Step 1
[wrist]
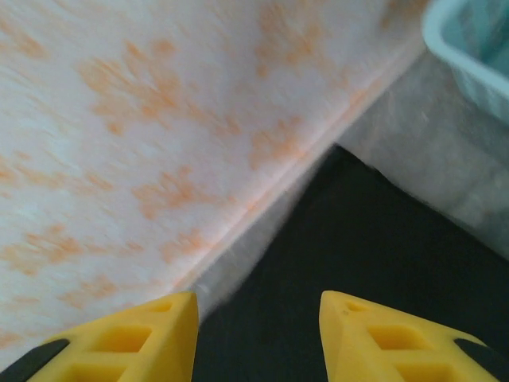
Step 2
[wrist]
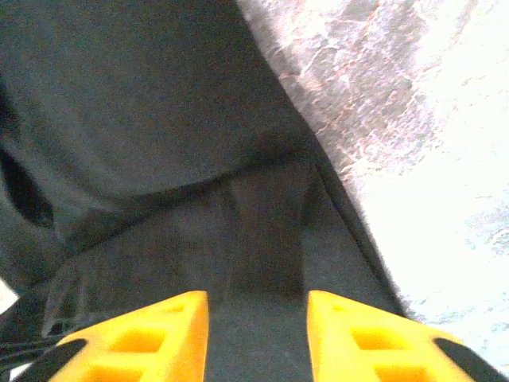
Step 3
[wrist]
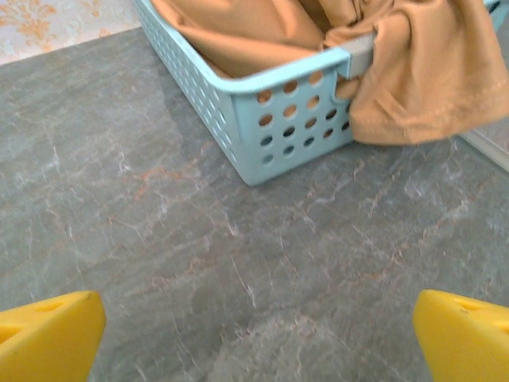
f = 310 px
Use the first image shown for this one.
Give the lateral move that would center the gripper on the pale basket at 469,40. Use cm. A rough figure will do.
It comes to 11 centimeters to the right.

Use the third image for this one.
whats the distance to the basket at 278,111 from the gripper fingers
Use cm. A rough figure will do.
About 10 centimeters from the basket at 278,111.

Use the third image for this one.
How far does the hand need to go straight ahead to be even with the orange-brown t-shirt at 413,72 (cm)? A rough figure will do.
About 9 centimeters.

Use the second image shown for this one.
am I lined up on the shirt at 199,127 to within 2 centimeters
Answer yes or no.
No.

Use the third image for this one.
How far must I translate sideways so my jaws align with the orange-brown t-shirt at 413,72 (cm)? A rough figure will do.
Around 8 centimeters to the right.

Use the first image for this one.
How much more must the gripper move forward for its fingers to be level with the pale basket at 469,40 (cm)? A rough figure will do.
That'd be 11 centimeters.

